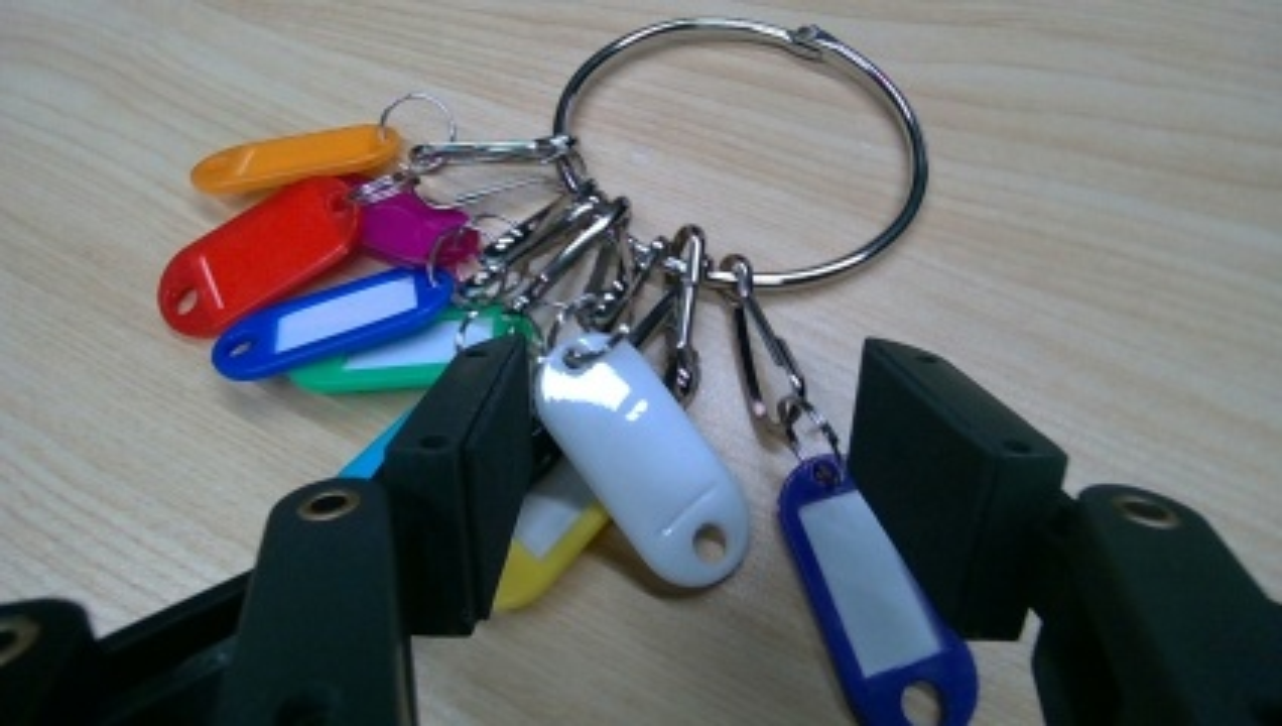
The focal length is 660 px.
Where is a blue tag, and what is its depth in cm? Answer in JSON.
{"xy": [328, 325], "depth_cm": 12.7}
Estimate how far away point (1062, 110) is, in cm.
16.5
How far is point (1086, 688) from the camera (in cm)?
6.0
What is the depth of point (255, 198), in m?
0.153
